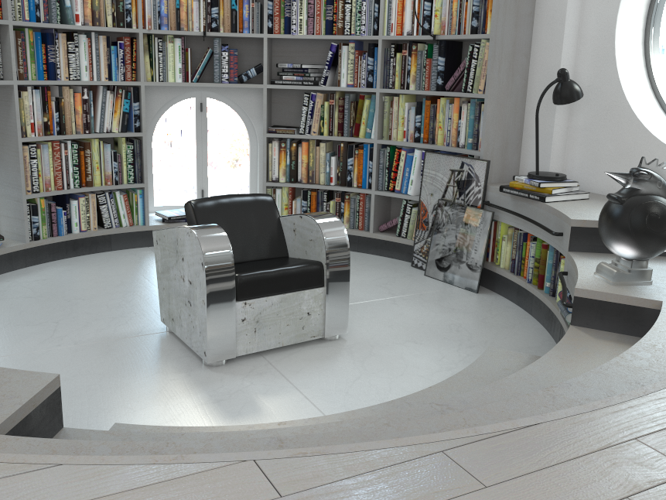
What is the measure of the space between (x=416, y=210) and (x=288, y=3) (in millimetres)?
1849

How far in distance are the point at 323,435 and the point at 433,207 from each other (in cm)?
336

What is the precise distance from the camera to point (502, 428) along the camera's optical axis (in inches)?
56.9

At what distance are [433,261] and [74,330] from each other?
2.43 metres

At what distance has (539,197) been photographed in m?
4.03

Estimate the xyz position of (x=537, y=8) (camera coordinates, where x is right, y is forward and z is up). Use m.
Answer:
(1.34, 4.48, 1.57)

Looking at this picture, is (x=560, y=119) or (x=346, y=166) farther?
(x=346, y=166)

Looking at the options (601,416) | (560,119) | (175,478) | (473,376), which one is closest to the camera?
(175,478)

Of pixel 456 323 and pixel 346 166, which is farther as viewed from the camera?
pixel 346 166

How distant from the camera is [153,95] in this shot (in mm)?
5501

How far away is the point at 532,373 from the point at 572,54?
2.63 metres

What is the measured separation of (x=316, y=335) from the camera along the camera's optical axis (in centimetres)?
360

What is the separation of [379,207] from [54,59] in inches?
103

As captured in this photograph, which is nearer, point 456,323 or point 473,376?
point 473,376

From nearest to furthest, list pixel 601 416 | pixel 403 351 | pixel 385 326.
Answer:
1. pixel 601 416
2. pixel 403 351
3. pixel 385 326

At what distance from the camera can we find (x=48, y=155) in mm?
4807

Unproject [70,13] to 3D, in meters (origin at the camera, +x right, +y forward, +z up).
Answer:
(-1.83, 4.72, 1.64)

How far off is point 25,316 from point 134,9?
7.99ft

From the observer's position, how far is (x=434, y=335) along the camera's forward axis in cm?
381

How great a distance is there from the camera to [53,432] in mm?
2000

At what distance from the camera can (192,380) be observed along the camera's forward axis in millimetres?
3169

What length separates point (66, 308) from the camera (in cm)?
403

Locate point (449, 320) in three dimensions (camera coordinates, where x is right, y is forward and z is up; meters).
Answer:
(0.69, 4.05, -0.41)
